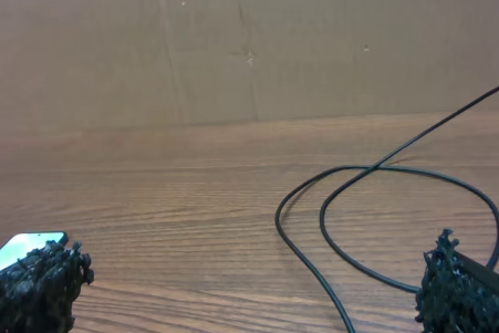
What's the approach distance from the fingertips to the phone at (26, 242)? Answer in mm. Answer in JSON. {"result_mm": 255}
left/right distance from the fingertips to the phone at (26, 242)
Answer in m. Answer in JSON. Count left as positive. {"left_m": 0.272}
